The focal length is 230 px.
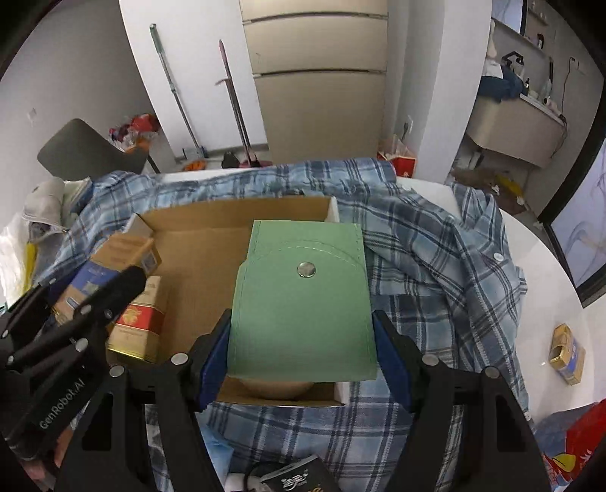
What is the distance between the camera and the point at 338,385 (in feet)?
0.468

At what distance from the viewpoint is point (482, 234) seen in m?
0.211

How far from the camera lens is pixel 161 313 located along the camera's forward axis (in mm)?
198

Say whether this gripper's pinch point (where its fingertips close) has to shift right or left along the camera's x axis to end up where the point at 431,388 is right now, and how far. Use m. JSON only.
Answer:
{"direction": "right", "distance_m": 0.040}

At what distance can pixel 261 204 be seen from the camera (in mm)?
231

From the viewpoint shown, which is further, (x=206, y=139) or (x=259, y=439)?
(x=206, y=139)

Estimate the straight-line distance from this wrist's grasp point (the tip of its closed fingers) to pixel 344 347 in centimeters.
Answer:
3.5

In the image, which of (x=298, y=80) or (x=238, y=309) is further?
(x=298, y=80)

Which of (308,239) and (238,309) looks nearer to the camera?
(238,309)

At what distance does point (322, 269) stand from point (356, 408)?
127 mm

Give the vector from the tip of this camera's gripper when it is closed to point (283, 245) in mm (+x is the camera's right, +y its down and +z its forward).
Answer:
(-12, -40, 3)

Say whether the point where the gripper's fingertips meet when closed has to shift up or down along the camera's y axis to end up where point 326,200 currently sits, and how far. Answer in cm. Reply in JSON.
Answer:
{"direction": "up", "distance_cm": 8.8}

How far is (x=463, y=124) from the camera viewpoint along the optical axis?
2.717 ft

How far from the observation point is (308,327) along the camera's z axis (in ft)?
0.344

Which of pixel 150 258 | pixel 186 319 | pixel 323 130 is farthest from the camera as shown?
pixel 323 130

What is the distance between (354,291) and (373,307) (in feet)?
0.325

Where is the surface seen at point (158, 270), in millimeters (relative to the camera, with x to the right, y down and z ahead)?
(-167, 21, 233)

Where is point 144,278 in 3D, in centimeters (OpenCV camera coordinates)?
(-9.6, 1.6, 11.7)

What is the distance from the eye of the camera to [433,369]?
65 mm

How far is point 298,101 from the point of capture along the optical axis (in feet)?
2.678

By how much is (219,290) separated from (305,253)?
0.420 feet

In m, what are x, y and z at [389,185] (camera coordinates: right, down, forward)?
(0.113, -0.087, 0.278)

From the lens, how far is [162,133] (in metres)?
2.058

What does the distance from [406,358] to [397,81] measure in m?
1.564

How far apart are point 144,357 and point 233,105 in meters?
1.190

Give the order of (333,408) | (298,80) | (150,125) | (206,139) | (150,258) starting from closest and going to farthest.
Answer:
1. (150,258)
2. (333,408)
3. (298,80)
4. (206,139)
5. (150,125)

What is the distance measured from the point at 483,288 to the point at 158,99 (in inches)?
74.21
